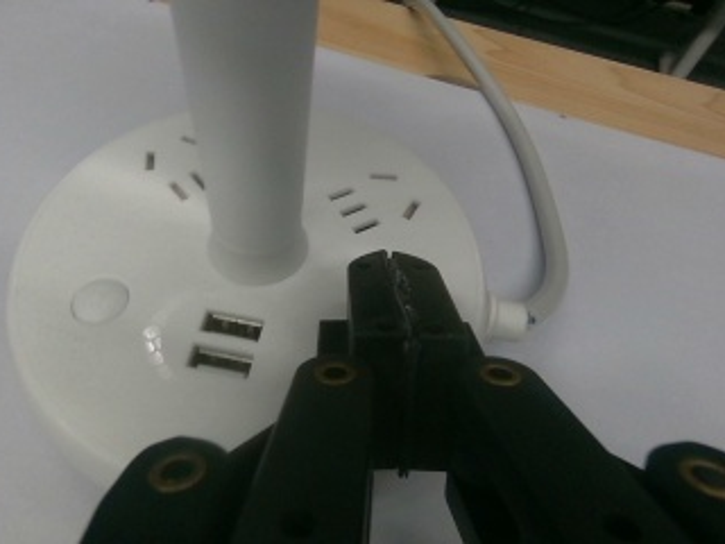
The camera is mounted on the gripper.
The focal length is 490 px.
From the round button at (100, 302), how far is the spot at pixel (211, 409) in centimetres? No need to be exact. Return JSON.
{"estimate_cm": 4}
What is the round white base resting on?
A white surface
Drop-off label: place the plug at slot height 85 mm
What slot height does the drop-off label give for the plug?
85 mm
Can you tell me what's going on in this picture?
A closed black gripper is held over a round white base that has a thick upright post, power outlets, two USB ports and a cable coming out of its side.
